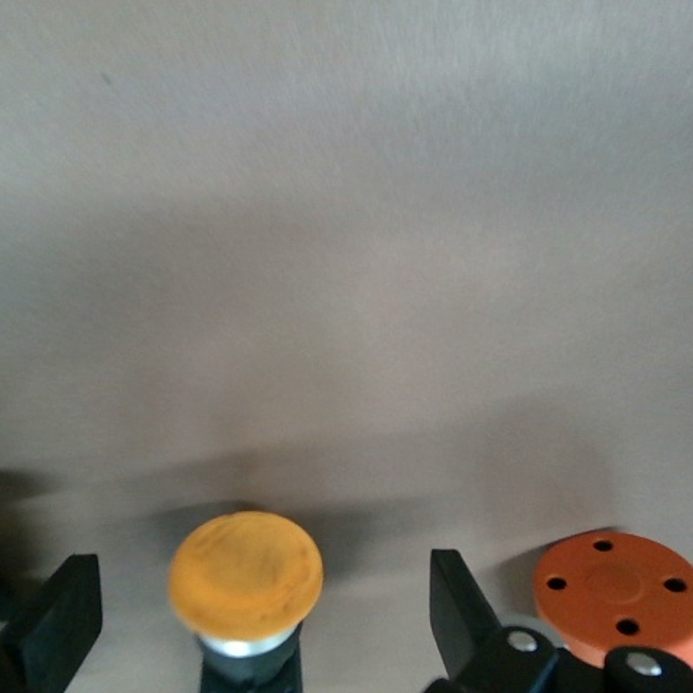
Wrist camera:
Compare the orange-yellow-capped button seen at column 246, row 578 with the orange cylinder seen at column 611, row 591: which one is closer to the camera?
orange-yellow-capped button
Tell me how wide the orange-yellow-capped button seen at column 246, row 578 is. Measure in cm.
3.9
